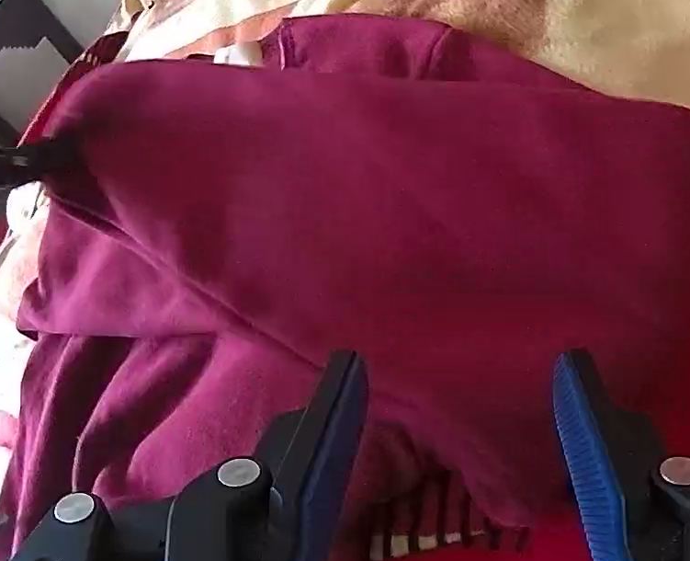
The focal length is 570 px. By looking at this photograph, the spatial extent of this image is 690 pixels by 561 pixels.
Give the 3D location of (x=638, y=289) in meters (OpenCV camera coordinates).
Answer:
(0.077, 0.004, 0.136)

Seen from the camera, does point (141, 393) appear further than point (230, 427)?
Yes

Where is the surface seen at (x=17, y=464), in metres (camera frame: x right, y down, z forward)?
(-0.238, 0.133, 0.339)

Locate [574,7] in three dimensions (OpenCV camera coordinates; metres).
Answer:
(0.095, -0.116, 0.206)

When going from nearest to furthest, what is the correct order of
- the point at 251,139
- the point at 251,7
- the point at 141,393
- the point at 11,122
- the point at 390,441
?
the point at 390,441 → the point at 251,139 → the point at 141,393 → the point at 251,7 → the point at 11,122

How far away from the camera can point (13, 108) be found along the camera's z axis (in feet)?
6.822

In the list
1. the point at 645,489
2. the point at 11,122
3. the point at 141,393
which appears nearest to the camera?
the point at 645,489

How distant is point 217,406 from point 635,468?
197mm

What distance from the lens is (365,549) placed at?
181 millimetres

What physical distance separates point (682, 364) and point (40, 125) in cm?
61.7

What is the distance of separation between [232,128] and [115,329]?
0.163 m

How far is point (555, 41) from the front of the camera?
0.668 feet

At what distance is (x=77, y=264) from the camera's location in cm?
38.2

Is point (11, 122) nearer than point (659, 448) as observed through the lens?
No

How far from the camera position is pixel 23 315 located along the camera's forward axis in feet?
1.275

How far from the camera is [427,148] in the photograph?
0.173 meters

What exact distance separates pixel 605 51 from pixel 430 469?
17.2cm

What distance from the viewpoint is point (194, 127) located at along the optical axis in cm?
22.6

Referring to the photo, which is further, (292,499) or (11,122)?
(11,122)

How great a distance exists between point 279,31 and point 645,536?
0.304 meters

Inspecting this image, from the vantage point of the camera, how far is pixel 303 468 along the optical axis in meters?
0.083

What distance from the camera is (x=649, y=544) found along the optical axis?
0.062 meters

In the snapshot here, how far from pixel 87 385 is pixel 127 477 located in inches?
3.27
